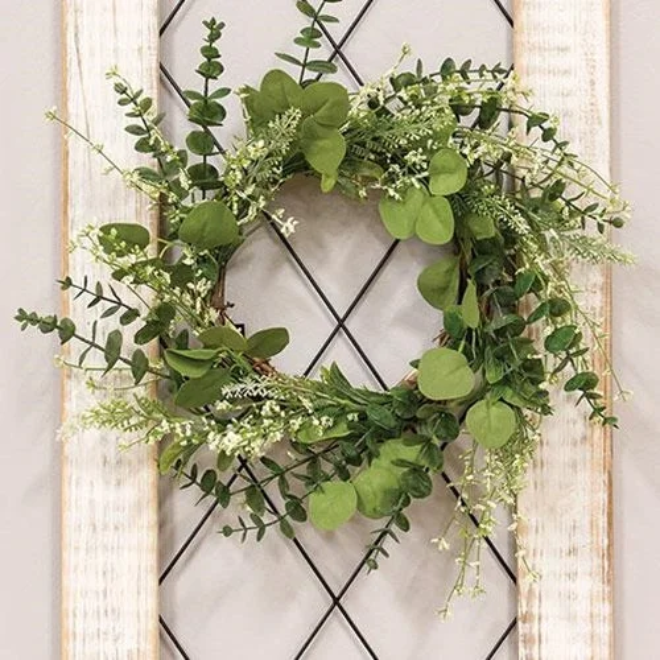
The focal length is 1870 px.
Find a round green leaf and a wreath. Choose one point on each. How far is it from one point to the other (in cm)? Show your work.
Round green leaf: at (209, 226), depth ≈ 130.6 cm
Wreath: at (423, 196), depth ≈ 132.7 cm
Offset in the image plane ≈ 15.2 cm
Depth offset = 132.7 - 130.6 = 2.1 cm
Straight-line distance = sqrt(offset in the image plane^2 + depth offset^2) = sqrt(15.2^2 + 2.1^2) = 15.3 cm
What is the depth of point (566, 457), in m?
1.386
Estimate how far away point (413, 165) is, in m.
1.332
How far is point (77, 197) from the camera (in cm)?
137.3
